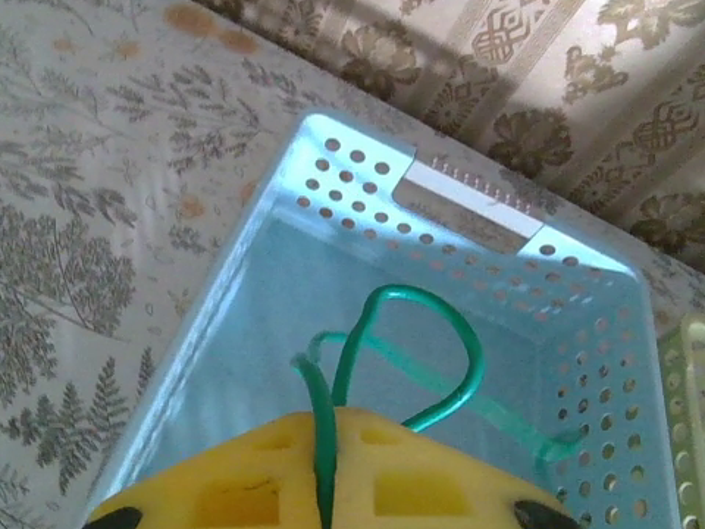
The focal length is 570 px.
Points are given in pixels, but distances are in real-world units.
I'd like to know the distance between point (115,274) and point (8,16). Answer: Around 0.211 m.
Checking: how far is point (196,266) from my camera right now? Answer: Around 0.312 m.
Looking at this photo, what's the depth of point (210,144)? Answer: Around 0.364 m.
